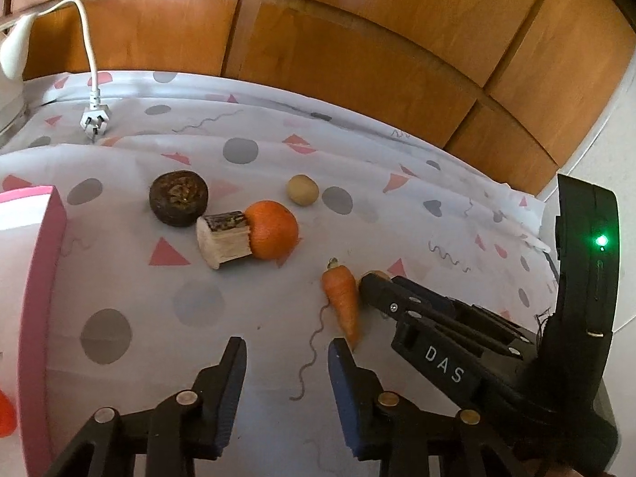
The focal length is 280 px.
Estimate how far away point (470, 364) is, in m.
0.078
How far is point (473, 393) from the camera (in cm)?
7.4
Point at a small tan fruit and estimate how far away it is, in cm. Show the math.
Position in the image: (302, 188)
Edges: (289, 180), (315, 200)
Size in the image = sqrt((315 - 289)**2 + (200 - 180)**2) = 33 px
Actual size ~ 2.7 cm
Depth = focal length * actual size / size in the image = 280 * 2.7 / 33 = 22.9 cm
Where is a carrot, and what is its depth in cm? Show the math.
Position in the image: (337, 281)
Edges: (333, 308), (359, 296)
Size in the image = sqrt((359 - 333)**2 + (308 - 296)**2) = 29 px
Actual size ~ 1.8 cm
Depth = focal length * actual size / size in the image = 280 * 1.8 / 29 = 17.4 cm
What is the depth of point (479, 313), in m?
0.145
